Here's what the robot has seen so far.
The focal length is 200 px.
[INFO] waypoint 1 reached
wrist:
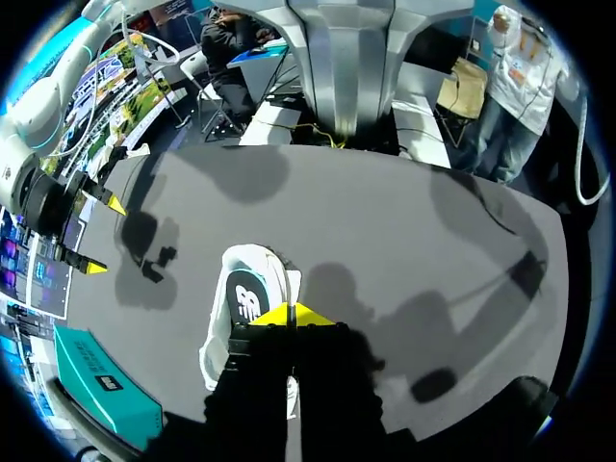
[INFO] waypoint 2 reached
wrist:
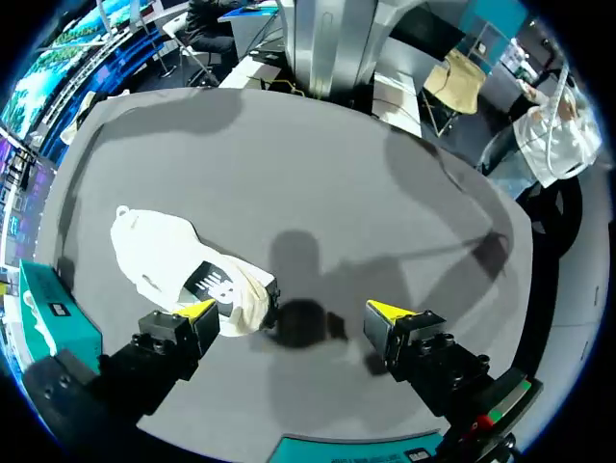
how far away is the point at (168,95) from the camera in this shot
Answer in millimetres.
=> Estimated at 351 mm.
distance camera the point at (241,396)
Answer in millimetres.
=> Around 227 mm.
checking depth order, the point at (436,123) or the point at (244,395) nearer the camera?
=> The point at (244,395) is closest.
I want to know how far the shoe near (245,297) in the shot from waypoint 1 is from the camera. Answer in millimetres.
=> It's roughly 220 mm from the lens.
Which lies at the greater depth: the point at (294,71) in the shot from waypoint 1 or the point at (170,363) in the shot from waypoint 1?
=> the point at (294,71) in the shot from waypoint 1
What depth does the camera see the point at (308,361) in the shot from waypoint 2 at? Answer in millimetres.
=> 249 mm, roughly.
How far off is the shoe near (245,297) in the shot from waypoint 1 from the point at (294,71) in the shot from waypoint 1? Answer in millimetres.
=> Just about 1028 mm.
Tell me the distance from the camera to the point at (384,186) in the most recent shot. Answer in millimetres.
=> Roughly 313 mm from the viewpoint.
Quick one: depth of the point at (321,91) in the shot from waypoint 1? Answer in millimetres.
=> The depth is 559 mm.
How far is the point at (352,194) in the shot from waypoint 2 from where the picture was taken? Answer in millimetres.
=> That's 307 mm.
